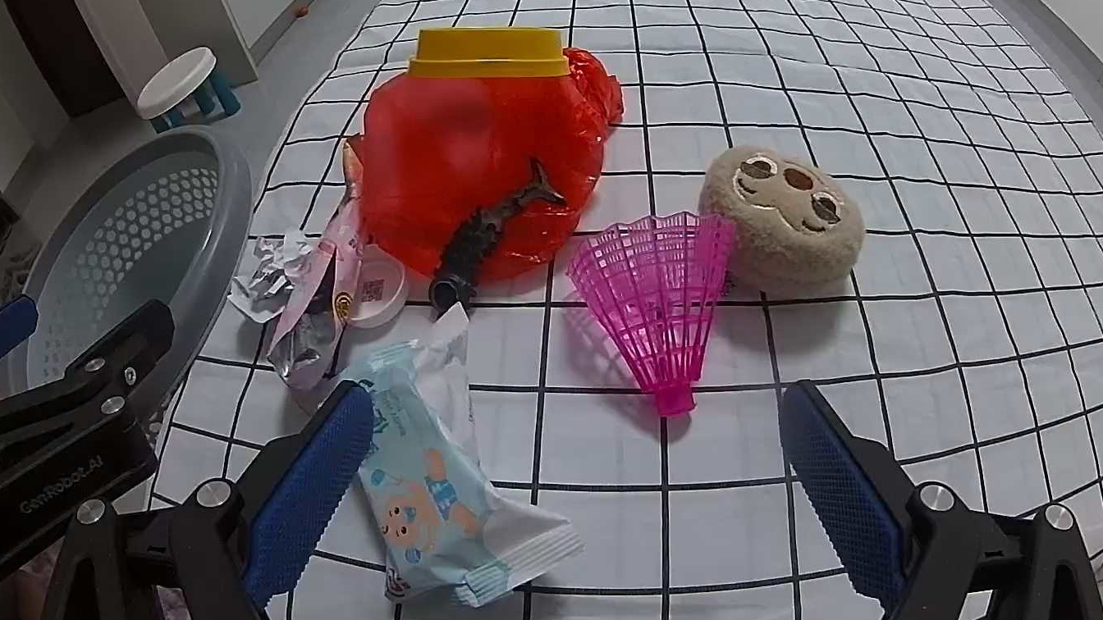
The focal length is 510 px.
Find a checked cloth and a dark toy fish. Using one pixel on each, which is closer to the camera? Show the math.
Checked cloth: at (903, 110), depth: about 28.3 cm
Dark toy fish: at (484, 233), depth: about 21.1 cm
Compare the depths: 21.1 < 28.3
Answer: dark toy fish
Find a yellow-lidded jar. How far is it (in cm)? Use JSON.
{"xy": [488, 52], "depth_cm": 18.3}
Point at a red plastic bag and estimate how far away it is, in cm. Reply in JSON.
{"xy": [484, 159], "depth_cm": 20.4}
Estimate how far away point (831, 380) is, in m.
0.185
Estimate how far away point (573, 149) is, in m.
0.213
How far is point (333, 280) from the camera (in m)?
0.191
